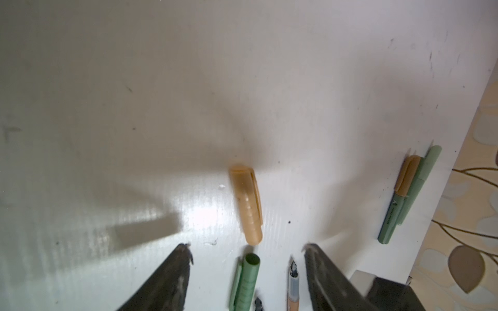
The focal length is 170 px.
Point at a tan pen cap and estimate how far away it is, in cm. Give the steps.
Location: (242, 177)
Endpoints: (238, 207), (260, 202)
Size in the image = sqrt((260 - 238)^2 + (207 - 202)^2) = 23 px
True size: about 1.6 cm
Distance from the camera = focal length * true size / size in the image = 170 * 1.6 / 23 = 11.8 cm
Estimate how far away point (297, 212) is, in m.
0.157
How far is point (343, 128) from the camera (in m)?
0.157
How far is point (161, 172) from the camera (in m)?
0.092
